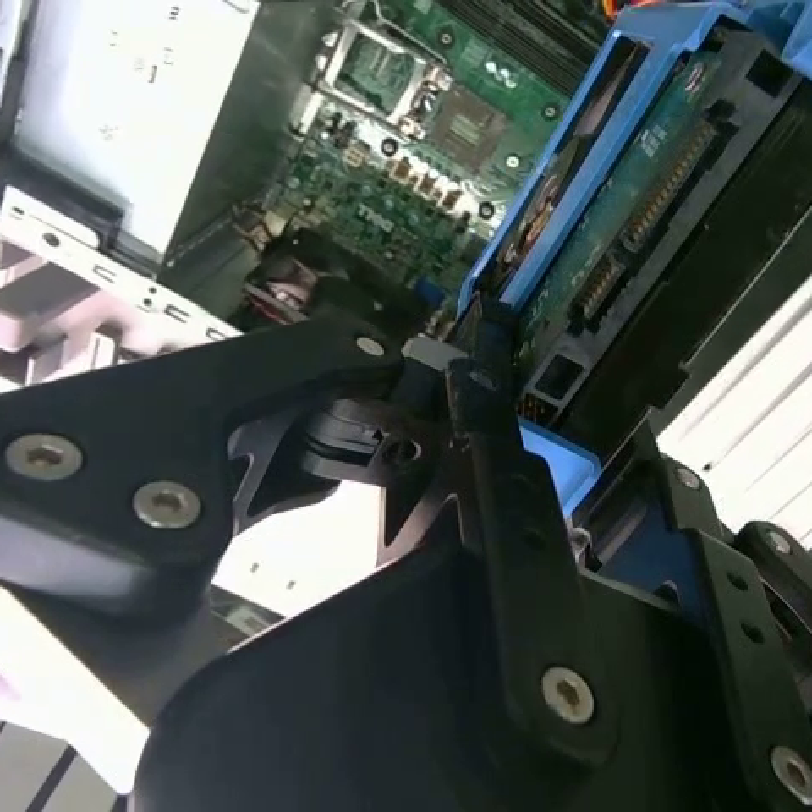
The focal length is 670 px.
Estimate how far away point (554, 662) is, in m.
0.07
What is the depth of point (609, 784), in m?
0.07
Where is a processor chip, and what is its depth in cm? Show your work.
Pixel: (469, 127)
Opposite edges: (438, 109), (495, 148)
Size in the image = √((495 − 438)² + (148 − 109)²) = 69 px
Actual size ≈ 4.3 cm
Distance from the camera = focal length × actual size ÷ size in the image = 670 × 4.3 ÷ 69 = 41.8 cm
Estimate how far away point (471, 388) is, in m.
0.12
